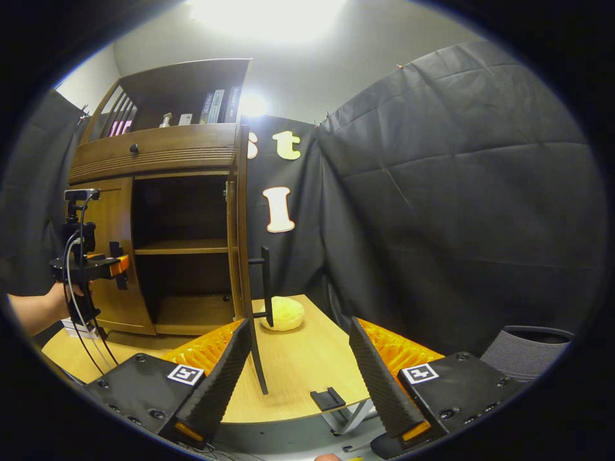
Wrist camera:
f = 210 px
In camera coordinates, the light wooden table at pixel (305,364) has a depth of 49.1 centimeters.
In the real scene, the light wooden table at pixel (305,364) and the point at (200,355) are separated by 55.8 centimeters, point to point.
From the point at (335,292) to the point at (316,200) it is 69.4 centimeters.
Comparing the point at (336,237) with the point at (210,358), the nearer to the camera is the point at (210,358).
From where the picture was taken, the point at (316,200) is about 138.9 centimeters away.
